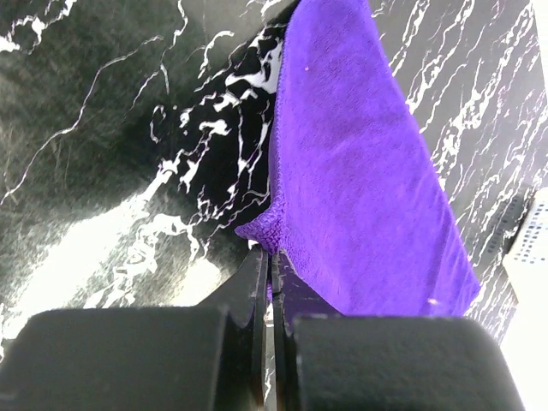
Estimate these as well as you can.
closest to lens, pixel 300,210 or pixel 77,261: Pixel 77,261
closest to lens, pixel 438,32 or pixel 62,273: Pixel 62,273
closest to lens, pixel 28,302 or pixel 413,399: Pixel 413,399
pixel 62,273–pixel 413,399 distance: 22.5cm
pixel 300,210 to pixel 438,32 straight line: 26.7cm
